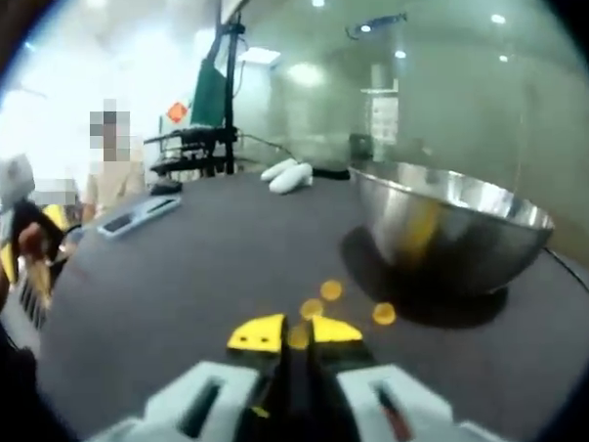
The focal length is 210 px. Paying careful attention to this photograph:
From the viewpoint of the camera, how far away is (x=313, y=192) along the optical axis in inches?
17.08

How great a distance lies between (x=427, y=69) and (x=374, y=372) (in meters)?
0.593

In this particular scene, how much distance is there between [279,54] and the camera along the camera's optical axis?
779 mm

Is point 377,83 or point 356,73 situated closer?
point 377,83

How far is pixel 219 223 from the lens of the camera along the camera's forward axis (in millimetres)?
270

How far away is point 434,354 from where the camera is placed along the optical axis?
0.085 metres

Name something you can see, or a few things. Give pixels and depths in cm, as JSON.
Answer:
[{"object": "stainless steel bowl", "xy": [449, 229], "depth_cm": 7.9}, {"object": "dark table", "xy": [172, 279], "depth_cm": 15.3}, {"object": "yellow qq candy", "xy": [298, 335], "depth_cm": 11.3}]

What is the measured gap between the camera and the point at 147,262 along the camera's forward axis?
0.559ft

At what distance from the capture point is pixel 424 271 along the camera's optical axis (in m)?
0.107

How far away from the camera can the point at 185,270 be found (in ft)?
0.546

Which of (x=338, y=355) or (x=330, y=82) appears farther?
(x=330, y=82)

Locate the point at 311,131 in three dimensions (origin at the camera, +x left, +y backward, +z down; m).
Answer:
(-0.066, -0.773, -0.360)

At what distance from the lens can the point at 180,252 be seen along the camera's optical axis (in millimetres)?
193

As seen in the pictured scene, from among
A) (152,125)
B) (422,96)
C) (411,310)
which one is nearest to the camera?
(411,310)

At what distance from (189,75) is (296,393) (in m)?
3.988

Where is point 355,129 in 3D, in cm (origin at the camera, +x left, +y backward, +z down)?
(-19.4, -59.8, -29.5)

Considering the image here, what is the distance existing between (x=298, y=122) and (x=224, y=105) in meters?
0.332

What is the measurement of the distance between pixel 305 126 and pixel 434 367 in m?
0.862
